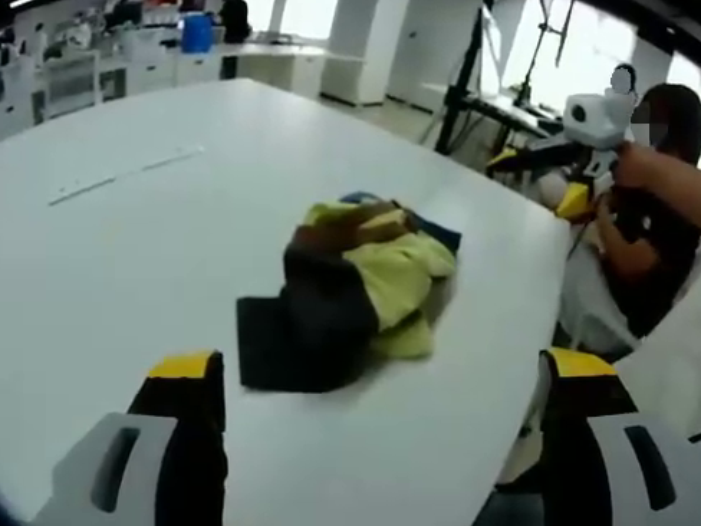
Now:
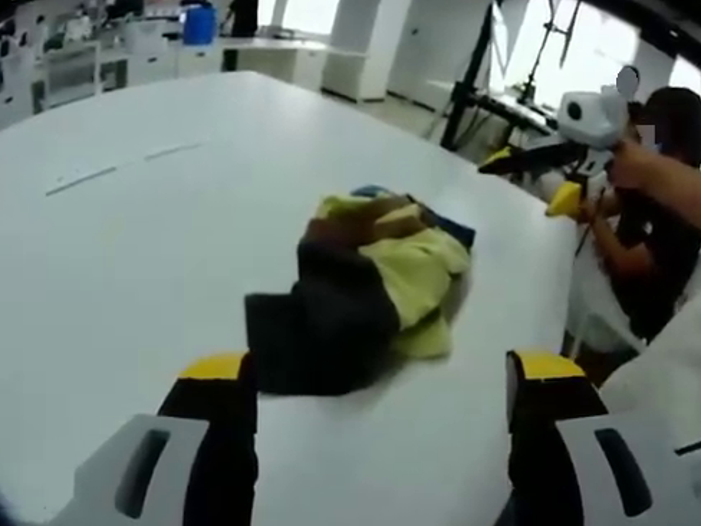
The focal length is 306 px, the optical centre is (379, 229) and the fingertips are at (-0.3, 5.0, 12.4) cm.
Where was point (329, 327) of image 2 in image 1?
[315, 329]
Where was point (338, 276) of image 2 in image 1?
[322, 280]
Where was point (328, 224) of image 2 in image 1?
[314, 231]
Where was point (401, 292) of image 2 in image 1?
[381, 295]
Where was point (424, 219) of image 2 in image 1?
[408, 224]
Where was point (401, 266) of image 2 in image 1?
[383, 270]
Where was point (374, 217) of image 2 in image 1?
[358, 223]
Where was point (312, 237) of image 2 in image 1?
[298, 243]
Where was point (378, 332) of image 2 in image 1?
[359, 333]
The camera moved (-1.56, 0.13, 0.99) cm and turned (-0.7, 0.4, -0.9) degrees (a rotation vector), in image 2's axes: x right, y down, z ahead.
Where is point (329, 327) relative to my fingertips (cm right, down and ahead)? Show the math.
In image 1: (315, 329)
Lens distortion: too large to triangulate
Depth by eye: about 19.1 cm
Right of the camera: about -3.3 cm
Down from the camera: about 6.4 cm
From the fingertips = (right, down, depth) - fingertips = (-3.3, 6.4, 19.1) - (-0.3, 5.0, 12.4) = (-3.0, 1.4, 6.7) cm
Between the fingers? no
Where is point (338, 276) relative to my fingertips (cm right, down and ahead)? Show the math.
In image 1: (322, 280)
Lens distortion: small
With the camera's turn undone = (322, 280) rotated by (0.7, -0.4, 0.9) degrees = (319, 275)
Parallax in x = 319 - 338 = -19 px
Pixels from centre = 319 - 379 = -60 px
Depth = (focal length * move right - pixels from centre * move ahead) / parallax = (306 * (-1.56) - (-60) * 0.99) / (-19) = (-477.36 - (-59.4)) / (-19) = -417.96 / (-19) = 22.0 cm
Right of the camera = (x - centre x) * depth / focal length = (338 - 379) * 22.0 / 306 = -2.9 cm
Down from the camera = (y - centre y) * depth / focal length = (276 - 229) * 22.0 / 306 = 3.4 cm
From the fingertips = (right, down, depth) - fingertips = (-2.9, 3.4, 22.0) - (-0.3, 5.0, 12.4) = (-2.6, -1.6, 9.6) cm
Between the fingers? no
